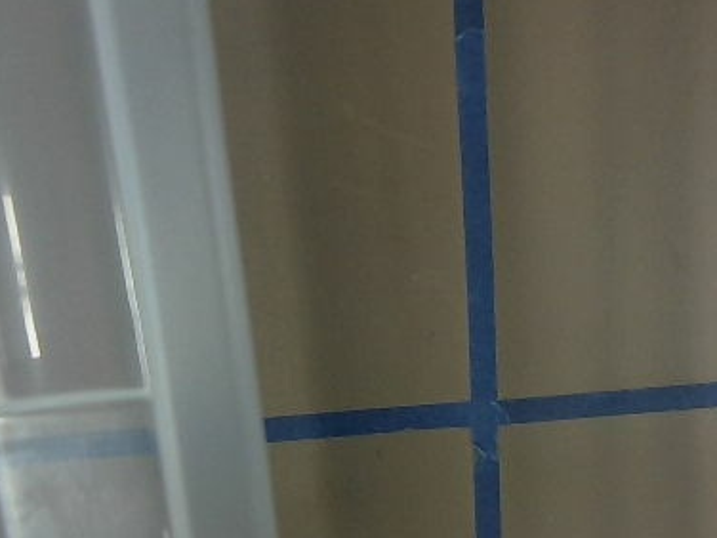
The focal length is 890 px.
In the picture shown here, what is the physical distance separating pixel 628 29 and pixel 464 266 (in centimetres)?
9.8

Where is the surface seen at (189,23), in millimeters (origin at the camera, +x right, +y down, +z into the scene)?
(-55, -80, 296)

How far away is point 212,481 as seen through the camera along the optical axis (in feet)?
1.085

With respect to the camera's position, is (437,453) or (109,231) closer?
(109,231)

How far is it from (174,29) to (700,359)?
0.725 ft

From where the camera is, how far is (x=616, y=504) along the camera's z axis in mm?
338

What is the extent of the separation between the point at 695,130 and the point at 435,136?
91 millimetres

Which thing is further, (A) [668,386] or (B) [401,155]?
(A) [668,386]

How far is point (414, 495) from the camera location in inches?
13.17

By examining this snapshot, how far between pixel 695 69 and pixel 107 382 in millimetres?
234

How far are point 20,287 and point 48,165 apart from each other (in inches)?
1.74

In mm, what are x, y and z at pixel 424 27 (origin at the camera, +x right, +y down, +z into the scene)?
(22, -80, 298)

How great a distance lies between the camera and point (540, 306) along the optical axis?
12.59 inches

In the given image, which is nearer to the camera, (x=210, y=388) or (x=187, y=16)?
(x=187, y=16)

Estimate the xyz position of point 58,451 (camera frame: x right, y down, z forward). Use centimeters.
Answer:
(-10.9, 6.7, 32.6)

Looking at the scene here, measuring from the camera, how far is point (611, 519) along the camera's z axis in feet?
1.113

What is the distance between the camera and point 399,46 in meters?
0.299

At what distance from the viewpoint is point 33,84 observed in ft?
0.979

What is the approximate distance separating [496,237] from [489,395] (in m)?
0.060

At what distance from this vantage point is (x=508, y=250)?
0.315 meters

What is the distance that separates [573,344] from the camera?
32.3cm
